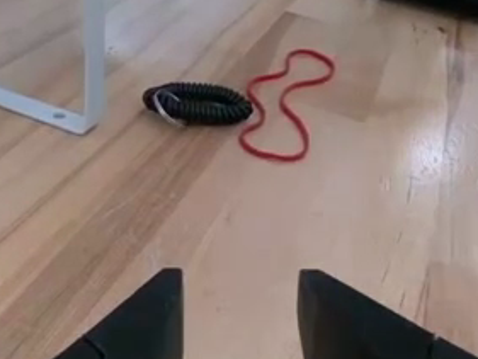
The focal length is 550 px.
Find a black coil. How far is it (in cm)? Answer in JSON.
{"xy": [194, 102], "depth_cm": 30.5}
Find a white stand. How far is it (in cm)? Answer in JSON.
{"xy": [65, 119], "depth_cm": 28.7}
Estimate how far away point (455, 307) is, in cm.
21.9
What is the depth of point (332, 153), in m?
0.30
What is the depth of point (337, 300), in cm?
8.9
